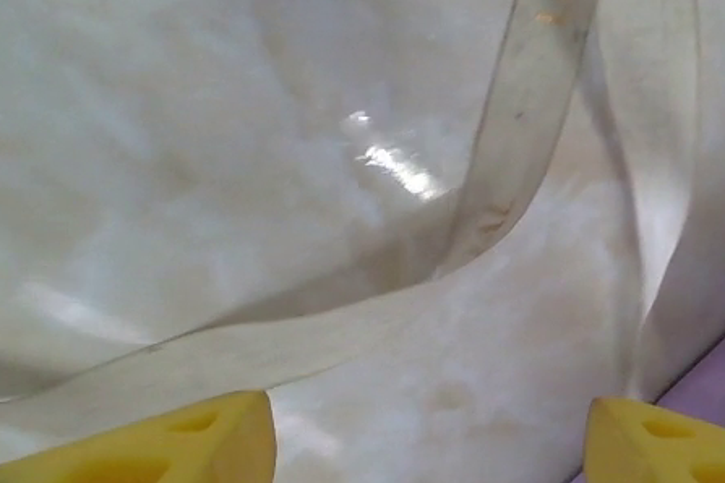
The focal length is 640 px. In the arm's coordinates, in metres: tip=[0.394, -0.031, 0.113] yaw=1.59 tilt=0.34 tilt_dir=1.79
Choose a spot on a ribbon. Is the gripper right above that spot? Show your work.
Ribbon: pixel (518, 156)
Going straight down, the gripper lands at: (316, 187)
Error right in the picture ≈ 0.061 m
Error up in the picture ≈ 0.003 m
Picture right, in the arm's axes = (cos(yaw), sin(yaw)) = (cos(1.59), sin(1.59)) = (-0.019, 1.000)
Picture up, in the arm's axes = (-sin(yaw), cos(yaw)) = (-1.000, -0.019)
Move = error right × picture right + error up × picture up = 0.061 × (-0.019, 1.000) + 0.003 × (-1.000, -0.019) = (-0.004, 0.061) m
New position = tip + move = (0.394, -0.031) + (-0.004, 0.061) = (0.390, 0.030) m
Distance to move = √((-0.004)² + 0.061²) = 0.061 m
Lined up (within 0.02 m)? 0.061 ≥ 0.02, so no
